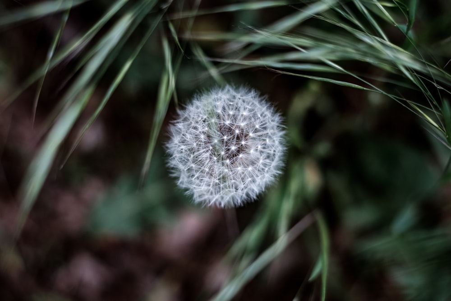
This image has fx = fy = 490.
Given the surface at (261, 152) and the surface at (440, 27), return the one closer to the camera. Tell me briefly. -> The surface at (261, 152), it seems.
Quick one: depth of the white fluffy sphere at (226, 146)? Tell me briefly. -> Approximately 0.177 m.
At what distance from the camera does the blade of grass at (64, 123) appear? Tell me briefly. -> Looks like 0.192 m.
